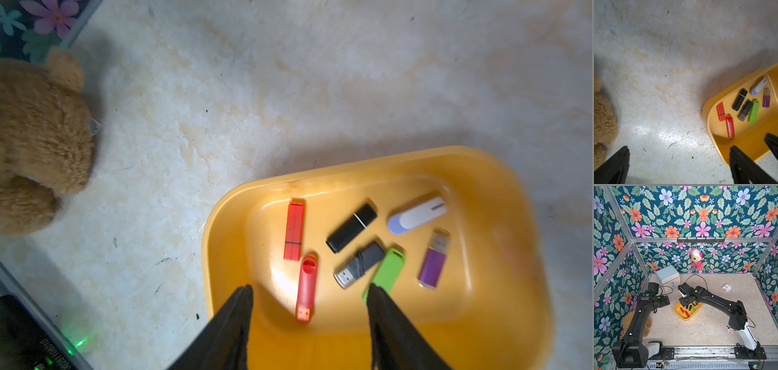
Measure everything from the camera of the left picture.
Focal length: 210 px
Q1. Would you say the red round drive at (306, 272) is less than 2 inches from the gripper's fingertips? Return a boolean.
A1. false

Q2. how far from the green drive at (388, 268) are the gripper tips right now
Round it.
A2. about 5 inches

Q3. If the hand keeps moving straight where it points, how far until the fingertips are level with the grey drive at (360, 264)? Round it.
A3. about 3 inches

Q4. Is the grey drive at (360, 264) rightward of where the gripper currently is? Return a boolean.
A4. true

